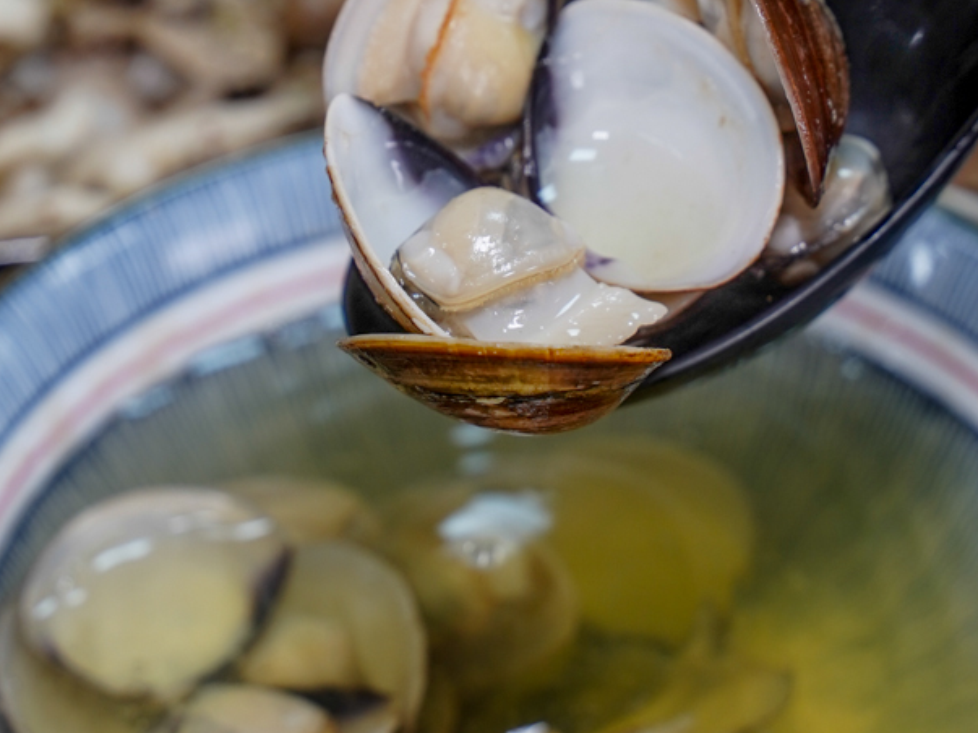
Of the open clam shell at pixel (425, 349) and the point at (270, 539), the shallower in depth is the open clam shell at pixel (425, 349).
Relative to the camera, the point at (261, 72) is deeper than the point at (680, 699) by 12cm.
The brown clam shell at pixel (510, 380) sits 26cm from the camera.
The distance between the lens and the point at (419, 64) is 30cm.
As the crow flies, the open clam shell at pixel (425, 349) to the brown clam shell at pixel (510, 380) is 1cm.
